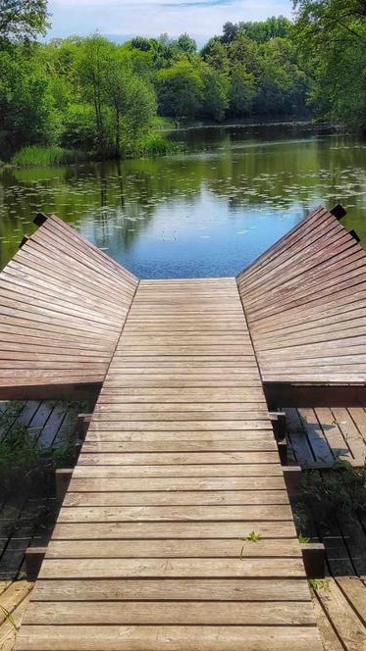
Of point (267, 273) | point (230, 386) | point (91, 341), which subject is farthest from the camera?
point (267, 273)

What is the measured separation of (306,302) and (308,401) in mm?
1756

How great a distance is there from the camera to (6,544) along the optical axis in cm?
488

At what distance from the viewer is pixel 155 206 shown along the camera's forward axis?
19708 mm

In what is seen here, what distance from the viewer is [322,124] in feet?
179

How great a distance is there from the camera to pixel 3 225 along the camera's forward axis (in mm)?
17622

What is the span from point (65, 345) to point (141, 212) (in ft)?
43.6

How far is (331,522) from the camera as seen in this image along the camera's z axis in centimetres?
509

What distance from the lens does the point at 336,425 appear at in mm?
6751

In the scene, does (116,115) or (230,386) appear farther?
(116,115)

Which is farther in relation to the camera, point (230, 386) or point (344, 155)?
point (344, 155)

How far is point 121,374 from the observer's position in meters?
5.61

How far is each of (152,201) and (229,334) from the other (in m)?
14.4

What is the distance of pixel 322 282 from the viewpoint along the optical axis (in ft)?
22.5

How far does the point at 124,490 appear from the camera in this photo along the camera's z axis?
381 centimetres

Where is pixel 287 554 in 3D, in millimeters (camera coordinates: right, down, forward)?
(437, 963, 3180)

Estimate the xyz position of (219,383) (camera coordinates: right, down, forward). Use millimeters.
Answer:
(258, 415, 5321)

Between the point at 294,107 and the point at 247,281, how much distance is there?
6677 centimetres

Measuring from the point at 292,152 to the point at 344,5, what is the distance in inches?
446

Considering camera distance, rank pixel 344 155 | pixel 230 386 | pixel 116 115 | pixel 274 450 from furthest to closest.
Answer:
pixel 116 115, pixel 344 155, pixel 230 386, pixel 274 450

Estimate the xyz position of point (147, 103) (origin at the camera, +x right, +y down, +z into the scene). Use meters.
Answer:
(-1.69, -10.66, 34.75)

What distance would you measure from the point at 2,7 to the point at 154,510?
36.6 meters

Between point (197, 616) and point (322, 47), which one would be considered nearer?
point (197, 616)
